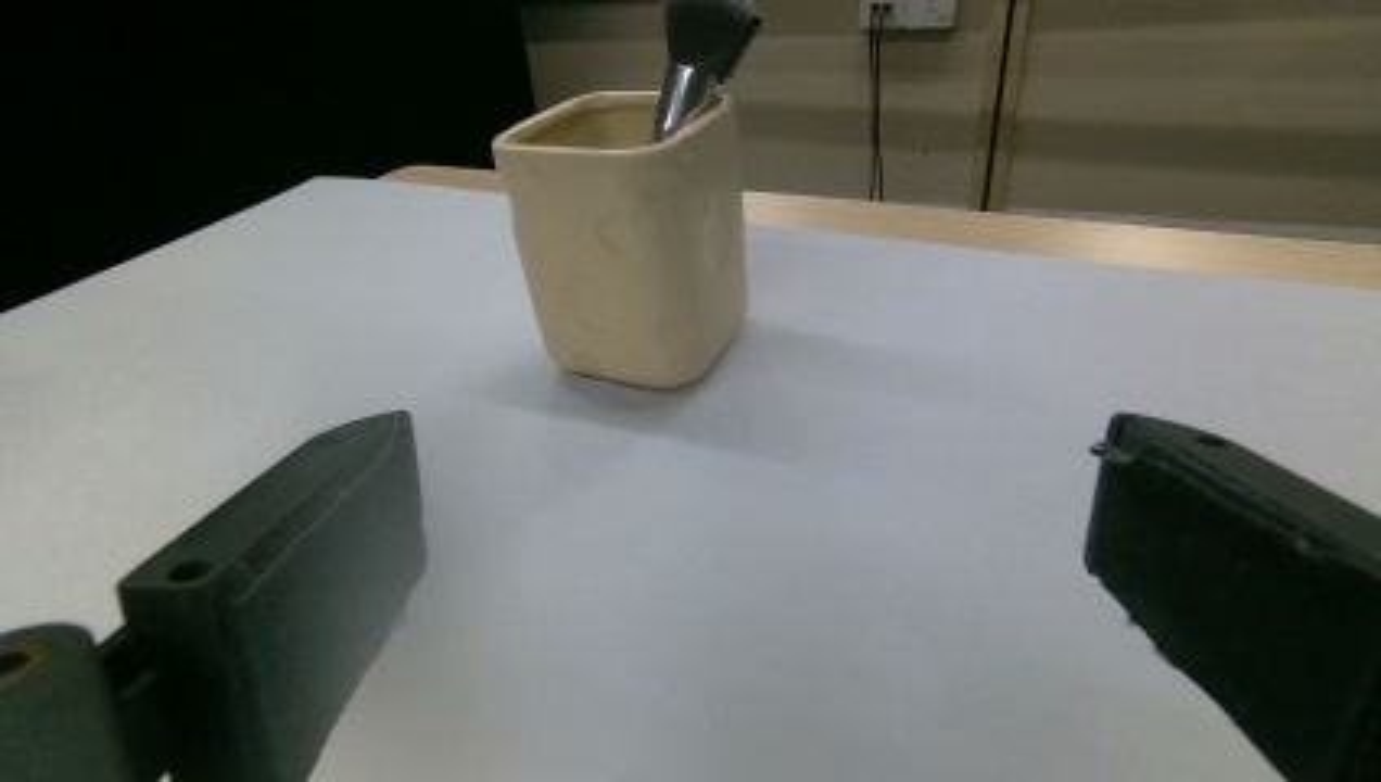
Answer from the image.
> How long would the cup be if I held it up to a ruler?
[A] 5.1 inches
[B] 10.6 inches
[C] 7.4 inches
A
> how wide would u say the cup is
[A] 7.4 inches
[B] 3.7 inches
B
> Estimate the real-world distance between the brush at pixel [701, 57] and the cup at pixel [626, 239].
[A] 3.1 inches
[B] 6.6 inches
A
